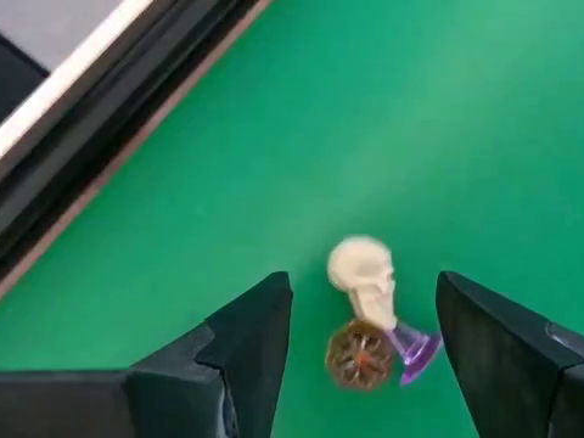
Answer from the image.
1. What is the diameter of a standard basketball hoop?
18 inches (about 46 cm)
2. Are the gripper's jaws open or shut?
The gripper's jaws are open.
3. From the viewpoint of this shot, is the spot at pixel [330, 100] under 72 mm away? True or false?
false
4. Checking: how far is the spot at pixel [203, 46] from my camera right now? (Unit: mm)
161 mm
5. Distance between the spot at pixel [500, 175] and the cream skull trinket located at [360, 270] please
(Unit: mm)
68 mm
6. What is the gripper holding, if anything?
Nothing
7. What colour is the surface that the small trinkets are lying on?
The surface is green.
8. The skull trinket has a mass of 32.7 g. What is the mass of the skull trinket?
32.7 g
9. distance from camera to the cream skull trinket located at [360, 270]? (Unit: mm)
129 mm
